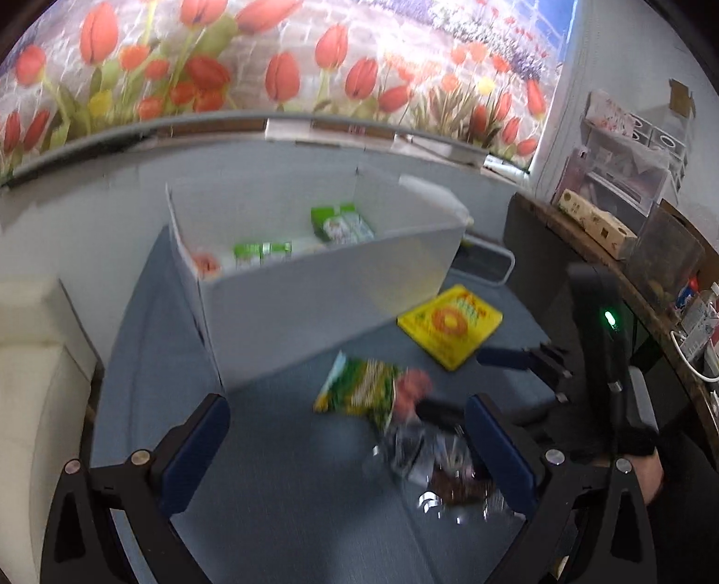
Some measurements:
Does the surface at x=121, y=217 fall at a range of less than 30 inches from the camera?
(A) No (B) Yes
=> B
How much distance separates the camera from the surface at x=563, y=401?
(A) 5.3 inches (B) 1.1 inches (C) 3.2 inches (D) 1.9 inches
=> A
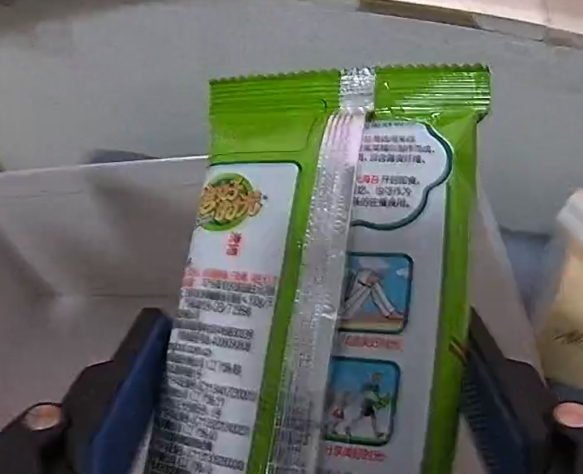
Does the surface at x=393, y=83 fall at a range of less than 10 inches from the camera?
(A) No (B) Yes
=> B
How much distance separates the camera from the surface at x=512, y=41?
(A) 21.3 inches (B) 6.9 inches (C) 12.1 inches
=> C
